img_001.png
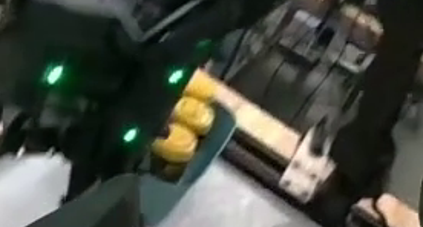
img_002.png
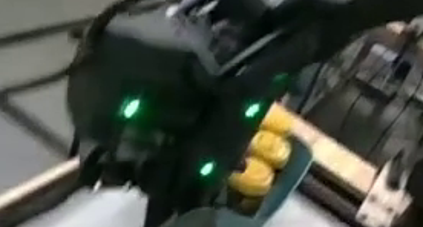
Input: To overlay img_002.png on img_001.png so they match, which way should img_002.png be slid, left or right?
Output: Left.
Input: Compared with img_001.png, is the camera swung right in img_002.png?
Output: No.
